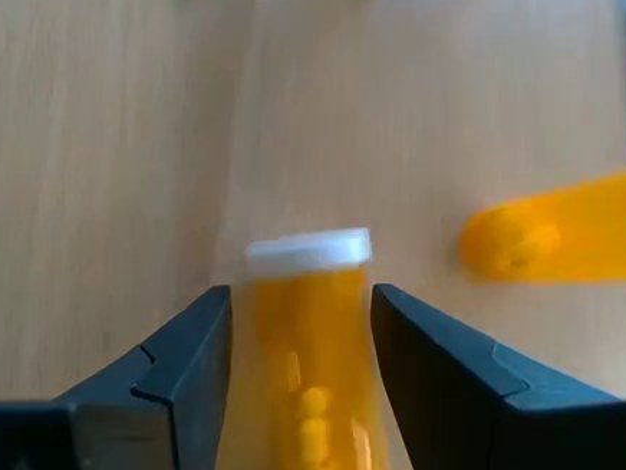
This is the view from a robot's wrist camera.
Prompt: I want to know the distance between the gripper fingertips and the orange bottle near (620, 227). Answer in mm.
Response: Roughly 63 millimeters.

